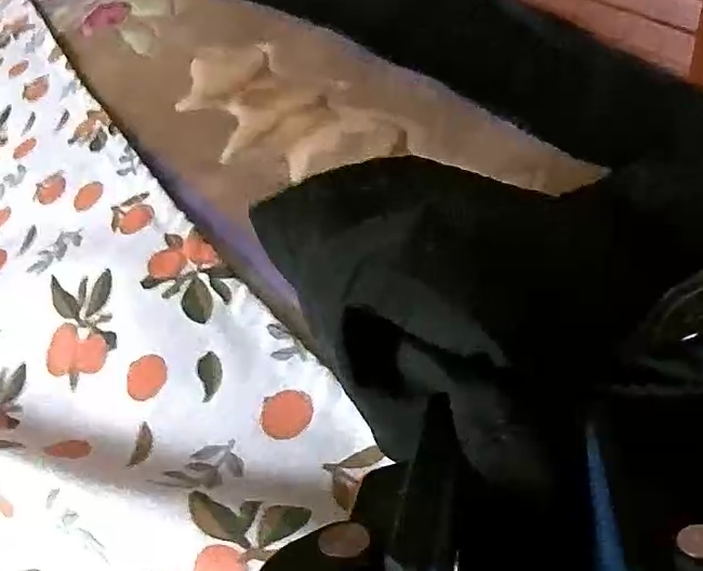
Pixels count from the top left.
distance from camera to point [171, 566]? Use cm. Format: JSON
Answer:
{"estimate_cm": 21.2}
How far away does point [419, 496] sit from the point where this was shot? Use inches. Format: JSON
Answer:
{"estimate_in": 3.6}
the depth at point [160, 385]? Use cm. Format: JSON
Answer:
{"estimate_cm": 25.7}
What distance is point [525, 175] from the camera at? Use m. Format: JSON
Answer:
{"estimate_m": 0.284}
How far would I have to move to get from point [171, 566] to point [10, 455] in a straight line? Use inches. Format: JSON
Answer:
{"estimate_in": 3.8}
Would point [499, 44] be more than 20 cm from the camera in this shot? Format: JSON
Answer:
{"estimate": true}
